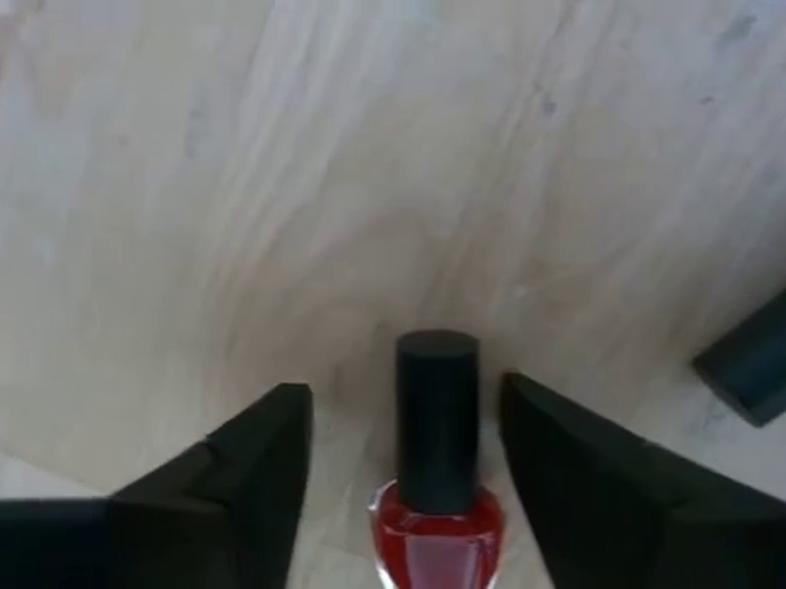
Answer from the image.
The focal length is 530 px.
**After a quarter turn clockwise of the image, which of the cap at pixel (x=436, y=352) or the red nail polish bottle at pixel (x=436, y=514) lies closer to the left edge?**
The red nail polish bottle

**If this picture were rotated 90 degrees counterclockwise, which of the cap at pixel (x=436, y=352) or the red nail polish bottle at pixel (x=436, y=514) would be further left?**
The cap

